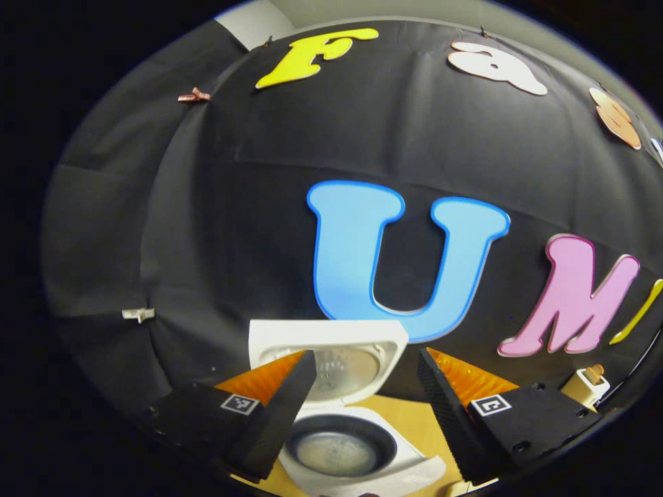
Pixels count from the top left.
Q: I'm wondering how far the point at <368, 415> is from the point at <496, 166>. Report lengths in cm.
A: 56.5
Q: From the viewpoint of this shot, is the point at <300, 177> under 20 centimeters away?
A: no
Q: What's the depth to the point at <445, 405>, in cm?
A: 6.9
